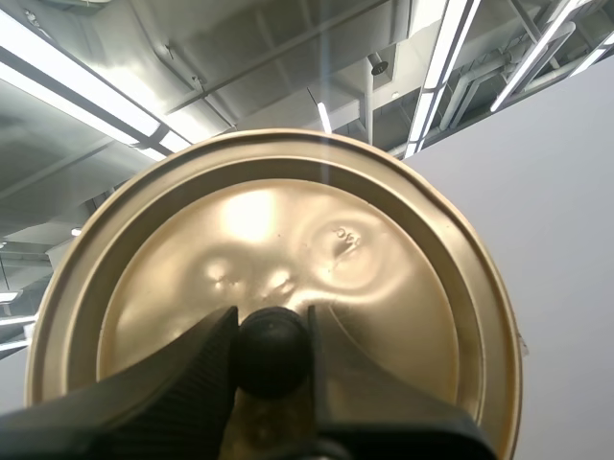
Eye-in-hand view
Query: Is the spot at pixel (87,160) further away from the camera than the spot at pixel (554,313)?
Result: yes
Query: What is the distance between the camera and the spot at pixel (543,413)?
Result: 39cm
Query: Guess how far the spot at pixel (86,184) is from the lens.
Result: 240cm
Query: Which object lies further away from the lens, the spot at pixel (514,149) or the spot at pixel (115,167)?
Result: the spot at pixel (115,167)
